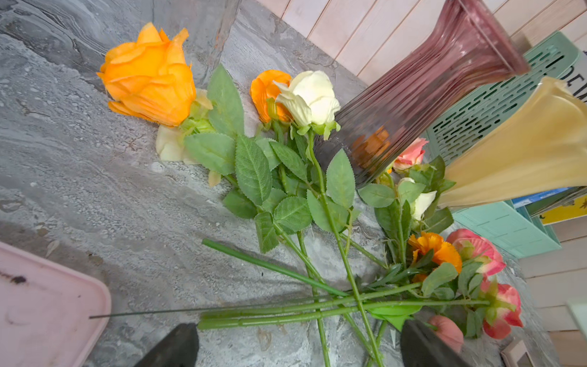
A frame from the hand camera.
Question: Point 20,16 to point 292,192, how far (metres)?
Answer: approx. 0.271 m

Question: Depth to point 20,16, please. (in metres)
Answer: approx. 0.212 m

Question: How much further away from here is point 292,192 than point 231,297 (metres)?
Answer: approx. 0.063 m

